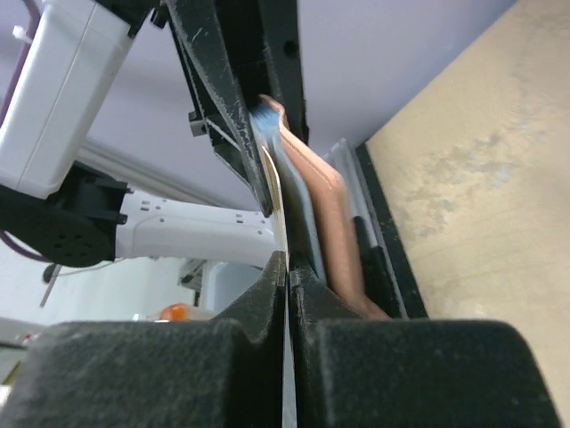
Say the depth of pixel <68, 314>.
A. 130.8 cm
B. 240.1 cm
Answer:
B.
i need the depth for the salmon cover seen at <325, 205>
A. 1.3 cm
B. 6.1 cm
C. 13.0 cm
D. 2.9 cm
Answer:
C.
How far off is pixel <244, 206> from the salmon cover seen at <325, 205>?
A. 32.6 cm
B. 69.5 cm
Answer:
B.
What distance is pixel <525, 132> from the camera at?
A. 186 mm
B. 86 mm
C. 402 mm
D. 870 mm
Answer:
C.
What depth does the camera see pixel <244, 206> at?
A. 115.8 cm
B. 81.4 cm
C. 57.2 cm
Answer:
B.
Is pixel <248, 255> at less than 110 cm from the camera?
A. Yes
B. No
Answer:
A.
